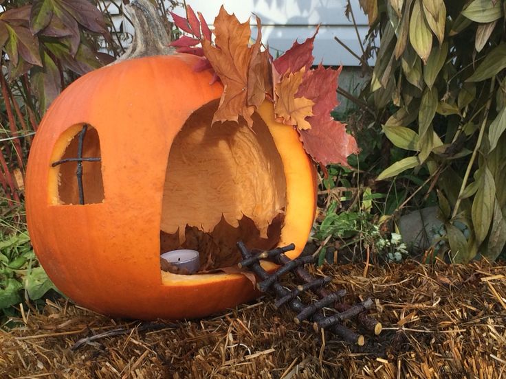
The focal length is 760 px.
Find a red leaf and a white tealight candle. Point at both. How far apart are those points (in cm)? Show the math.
Red leaf: pixel (322, 121), depth ≈ 71.9 cm
White tealight candle: pixel (183, 259), depth ≈ 76.2 cm
Difference across the image ≈ 18.9 cm
Depth difference = 76.2 - 71.9 = 4.3 cm
Distance = √(difference across the image² + depth difference²) = √(18.9² + 4.3²) = 19.4 cm
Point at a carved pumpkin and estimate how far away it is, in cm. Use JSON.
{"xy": [158, 188], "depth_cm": 64.5}
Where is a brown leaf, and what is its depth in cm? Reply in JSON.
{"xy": [231, 66], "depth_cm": 67.0}
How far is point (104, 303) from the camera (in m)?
0.678
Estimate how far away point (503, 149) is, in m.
0.814
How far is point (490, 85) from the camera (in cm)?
84.6
